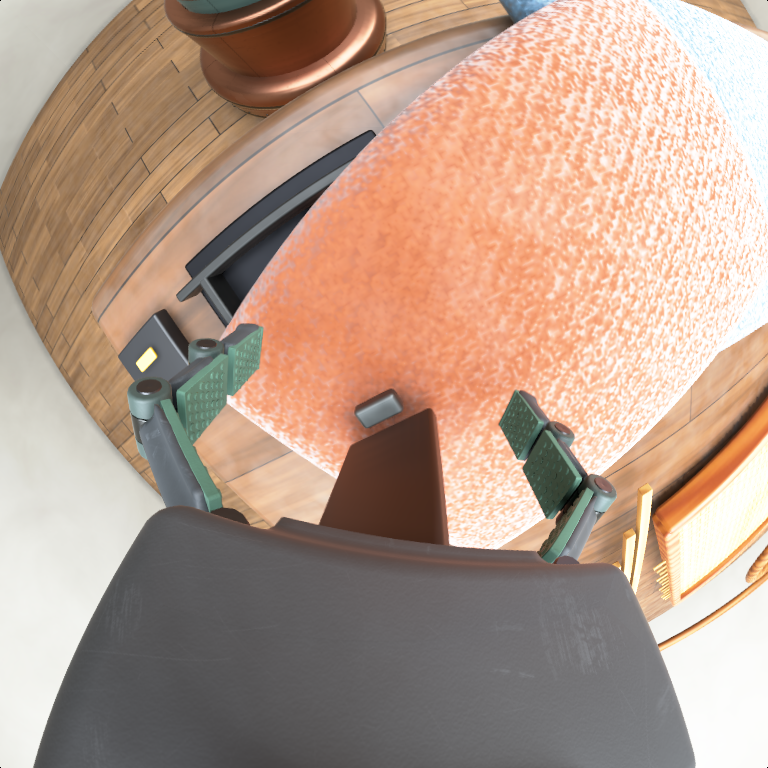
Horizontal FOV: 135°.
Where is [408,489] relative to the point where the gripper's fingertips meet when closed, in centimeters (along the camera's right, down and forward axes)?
(0.8, 4.7, -4.0)

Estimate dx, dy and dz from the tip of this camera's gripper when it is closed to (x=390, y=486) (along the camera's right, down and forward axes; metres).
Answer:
(0.000, 0.048, -0.030)

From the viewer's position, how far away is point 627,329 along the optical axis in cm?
18.4

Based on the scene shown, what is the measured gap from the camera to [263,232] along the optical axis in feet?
0.624

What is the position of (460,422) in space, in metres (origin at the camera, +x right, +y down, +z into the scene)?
(0.052, 0.026, 0.218)

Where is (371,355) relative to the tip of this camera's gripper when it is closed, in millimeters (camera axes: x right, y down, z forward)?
(-10, -14, 26)

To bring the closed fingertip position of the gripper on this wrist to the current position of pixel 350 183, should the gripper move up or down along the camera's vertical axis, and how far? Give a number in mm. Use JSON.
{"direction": "up", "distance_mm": 108}

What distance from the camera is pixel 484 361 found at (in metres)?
0.197

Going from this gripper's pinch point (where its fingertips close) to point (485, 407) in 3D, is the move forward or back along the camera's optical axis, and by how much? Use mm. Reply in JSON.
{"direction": "forward", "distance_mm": 42}

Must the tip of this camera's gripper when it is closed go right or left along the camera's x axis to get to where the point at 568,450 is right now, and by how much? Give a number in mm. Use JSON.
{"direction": "right", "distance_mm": 78}

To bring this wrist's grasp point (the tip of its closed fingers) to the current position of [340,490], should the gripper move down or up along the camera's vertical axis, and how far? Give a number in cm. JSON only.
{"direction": "down", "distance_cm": 5.8}

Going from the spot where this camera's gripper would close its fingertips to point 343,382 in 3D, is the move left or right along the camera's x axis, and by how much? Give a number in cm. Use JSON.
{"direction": "left", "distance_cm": 2.8}

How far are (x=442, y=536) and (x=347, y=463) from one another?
0.101 meters

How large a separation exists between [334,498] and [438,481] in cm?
5.8

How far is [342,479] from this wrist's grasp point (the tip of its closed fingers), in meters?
0.061

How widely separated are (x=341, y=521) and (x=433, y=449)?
5.4 centimetres

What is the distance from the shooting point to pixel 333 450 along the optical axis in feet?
0.753

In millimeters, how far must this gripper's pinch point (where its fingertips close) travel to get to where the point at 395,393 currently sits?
35

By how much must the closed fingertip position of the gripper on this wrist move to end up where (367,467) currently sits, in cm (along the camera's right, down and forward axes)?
(-1.1, 4.7, 0.0)

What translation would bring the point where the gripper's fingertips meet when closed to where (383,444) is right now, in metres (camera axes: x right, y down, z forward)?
(-0.003, 0.038, 0.017)
